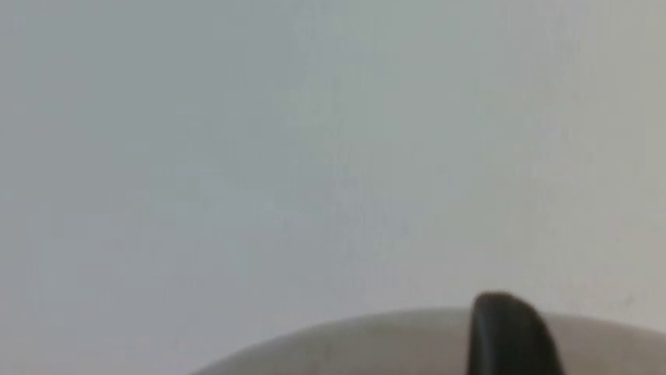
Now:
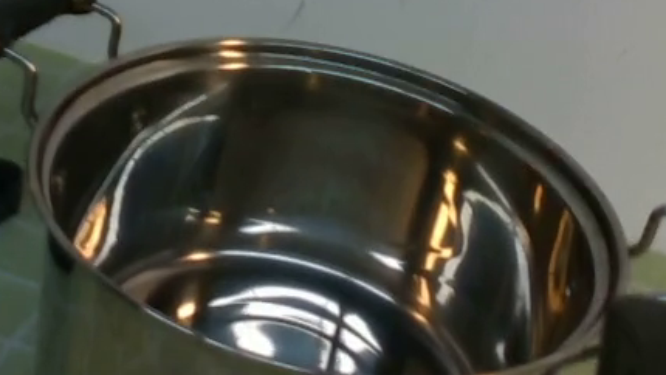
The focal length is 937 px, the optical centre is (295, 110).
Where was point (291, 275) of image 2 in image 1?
out of view
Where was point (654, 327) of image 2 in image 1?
on the gripper
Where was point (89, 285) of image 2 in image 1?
out of view
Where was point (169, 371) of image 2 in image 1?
out of view
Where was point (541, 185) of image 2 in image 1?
out of view
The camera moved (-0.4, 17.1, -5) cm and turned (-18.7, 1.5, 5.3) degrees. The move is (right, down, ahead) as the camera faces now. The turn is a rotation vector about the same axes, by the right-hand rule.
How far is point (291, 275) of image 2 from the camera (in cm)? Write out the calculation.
Match in image 1: out of view, so can't triangulate
Depth ≈ 47.9 cm
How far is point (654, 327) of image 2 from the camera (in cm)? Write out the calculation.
Match in image 1: it moves with the camera, so can't triangulate
Depth ≈ 10.4 cm
